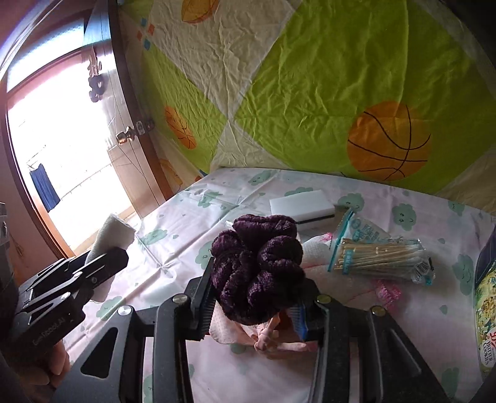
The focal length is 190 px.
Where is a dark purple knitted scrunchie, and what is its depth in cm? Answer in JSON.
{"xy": [255, 281], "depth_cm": 8.2}
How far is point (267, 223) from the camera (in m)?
0.10
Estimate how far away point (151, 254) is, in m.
0.28
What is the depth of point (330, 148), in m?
0.29
